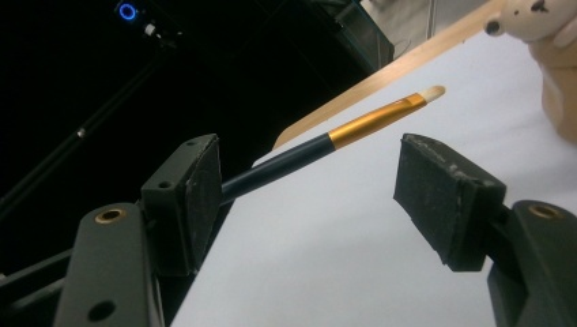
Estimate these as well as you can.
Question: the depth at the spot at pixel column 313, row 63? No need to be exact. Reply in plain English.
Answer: From the lens, the spot at pixel column 313, row 63 is about 1353 millimetres away.

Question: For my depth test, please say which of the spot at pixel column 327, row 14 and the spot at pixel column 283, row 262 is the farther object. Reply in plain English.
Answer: Between the spot at pixel column 327, row 14 and the spot at pixel column 283, row 262, the object deeper in the scene is the spot at pixel column 327, row 14.

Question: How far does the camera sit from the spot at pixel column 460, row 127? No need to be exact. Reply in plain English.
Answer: In this image, the depth of the spot at pixel column 460, row 127 is roughly 243 millimetres.

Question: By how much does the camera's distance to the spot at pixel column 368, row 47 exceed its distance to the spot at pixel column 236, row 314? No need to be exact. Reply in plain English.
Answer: The spot at pixel column 368, row 47 is farther from the camera than the spot at pixel column 236, row 314 by 1467 millimetres.

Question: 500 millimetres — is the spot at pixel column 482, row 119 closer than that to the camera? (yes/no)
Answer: yes

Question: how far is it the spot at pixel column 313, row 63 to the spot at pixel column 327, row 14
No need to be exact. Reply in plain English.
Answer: The distance from the spot at pixel column 313, row 63 to the spot at pixel column 327, row 14 is 262 millimetres.

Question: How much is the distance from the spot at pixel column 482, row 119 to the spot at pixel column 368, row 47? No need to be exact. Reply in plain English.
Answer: The distance from the spot at pixel column 482, row 119 to the spot at pixel column 368, row 47 is 1722 millimetres.

